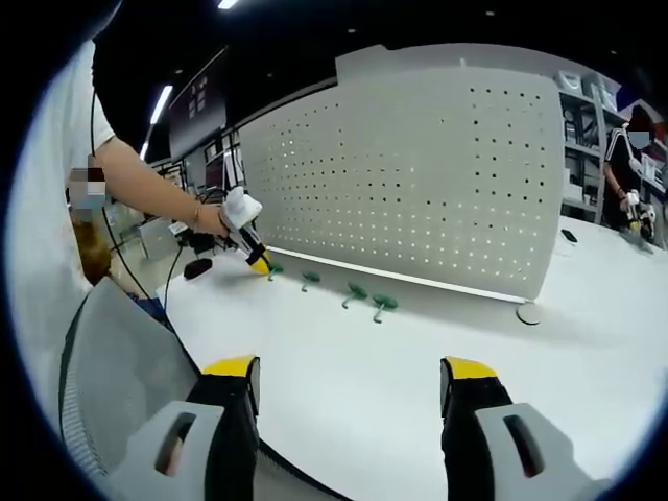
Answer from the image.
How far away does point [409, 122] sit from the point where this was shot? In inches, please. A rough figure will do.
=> About 11 inches from the camera.
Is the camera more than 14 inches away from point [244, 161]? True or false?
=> true
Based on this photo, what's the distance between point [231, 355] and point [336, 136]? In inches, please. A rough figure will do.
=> I get 16 inches.
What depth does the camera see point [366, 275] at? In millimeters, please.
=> Depth: 449 millimeters.
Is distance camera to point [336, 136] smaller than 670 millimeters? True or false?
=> true
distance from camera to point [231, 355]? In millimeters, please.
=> Roughly 274 millimeters.
